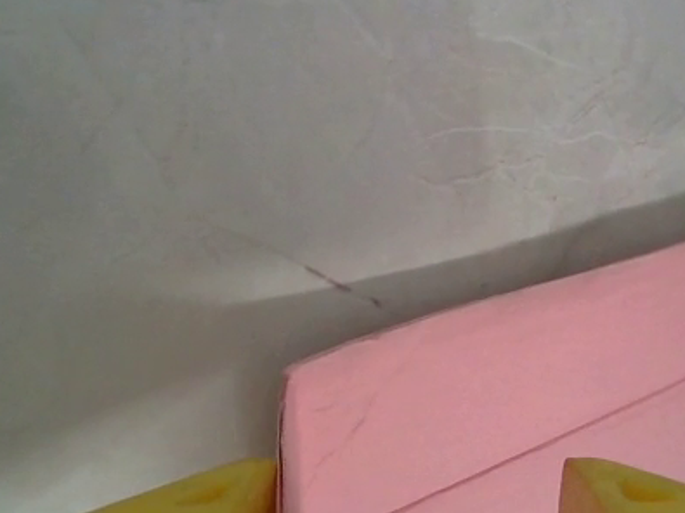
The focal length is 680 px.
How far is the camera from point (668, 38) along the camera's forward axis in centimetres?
15.6

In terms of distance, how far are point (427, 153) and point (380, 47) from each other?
22mm

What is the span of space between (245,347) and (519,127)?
0.071 meters

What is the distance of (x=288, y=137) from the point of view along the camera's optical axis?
0.387 feet

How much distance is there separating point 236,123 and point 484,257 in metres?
0.057

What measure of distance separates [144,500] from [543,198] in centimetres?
10.0

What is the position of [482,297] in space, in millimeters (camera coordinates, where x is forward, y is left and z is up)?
(140, -29, -8)

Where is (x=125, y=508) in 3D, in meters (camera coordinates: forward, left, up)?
(0.078, 0.024, -0.028)

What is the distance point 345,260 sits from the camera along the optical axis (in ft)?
0.412

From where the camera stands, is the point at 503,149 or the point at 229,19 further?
the point at 503,149

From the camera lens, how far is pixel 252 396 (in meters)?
0.121

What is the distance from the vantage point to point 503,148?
0.138m

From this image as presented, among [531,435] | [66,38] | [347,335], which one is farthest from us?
[531,435]

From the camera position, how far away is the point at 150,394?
0.113 meters

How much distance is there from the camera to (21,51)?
10.0 cm

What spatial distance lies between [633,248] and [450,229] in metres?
0.054

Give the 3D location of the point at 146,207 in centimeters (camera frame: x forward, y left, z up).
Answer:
(10.9, 3.0, 0.8)

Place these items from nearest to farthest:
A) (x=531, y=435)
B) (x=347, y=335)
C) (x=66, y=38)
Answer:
(x=66, y=38)
(x=347, y=335)
(x=531, y=435)

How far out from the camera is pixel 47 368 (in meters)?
0.106

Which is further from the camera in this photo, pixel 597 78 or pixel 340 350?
pixel 597 78

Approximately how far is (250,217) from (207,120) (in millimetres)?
17

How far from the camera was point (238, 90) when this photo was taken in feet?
0.372
